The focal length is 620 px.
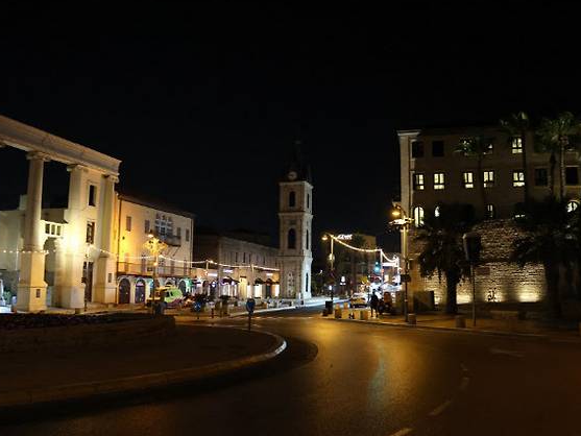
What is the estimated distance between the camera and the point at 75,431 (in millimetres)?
8856

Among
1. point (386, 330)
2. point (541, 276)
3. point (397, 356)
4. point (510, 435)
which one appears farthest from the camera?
point (541, 276)

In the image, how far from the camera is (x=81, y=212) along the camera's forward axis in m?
58.0

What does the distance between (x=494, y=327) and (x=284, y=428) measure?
2816 cm

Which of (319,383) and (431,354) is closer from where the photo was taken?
(319,383)

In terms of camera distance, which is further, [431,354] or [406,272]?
[406,272]

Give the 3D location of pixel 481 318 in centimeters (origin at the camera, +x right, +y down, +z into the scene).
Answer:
(1344, 709, 4296)

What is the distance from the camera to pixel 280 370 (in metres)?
16.0

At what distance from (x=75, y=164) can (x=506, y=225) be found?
39430mm

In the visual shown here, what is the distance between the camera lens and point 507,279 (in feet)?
173

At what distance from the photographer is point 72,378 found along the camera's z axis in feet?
41.9

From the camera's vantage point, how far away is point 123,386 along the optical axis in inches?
496

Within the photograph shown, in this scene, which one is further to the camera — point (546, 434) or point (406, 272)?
point (406, 272)

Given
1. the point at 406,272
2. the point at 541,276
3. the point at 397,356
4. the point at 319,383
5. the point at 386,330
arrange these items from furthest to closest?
the point at 541,276 > the point at 406,272 > the point at 386,330 > the point at 397,356 > the point at 319,383

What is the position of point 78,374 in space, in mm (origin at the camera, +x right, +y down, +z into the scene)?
(-4490, 3332, 13226)

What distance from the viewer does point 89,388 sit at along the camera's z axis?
1202 centimetres

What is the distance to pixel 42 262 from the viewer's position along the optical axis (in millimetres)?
51256

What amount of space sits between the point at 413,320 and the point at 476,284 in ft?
66.2

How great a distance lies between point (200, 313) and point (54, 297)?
46.2 ft

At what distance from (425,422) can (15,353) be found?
1199 cm

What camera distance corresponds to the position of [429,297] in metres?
53.9

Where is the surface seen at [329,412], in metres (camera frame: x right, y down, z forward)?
(0.63, 3.19, 10.10)

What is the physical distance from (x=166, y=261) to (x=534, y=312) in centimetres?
4227
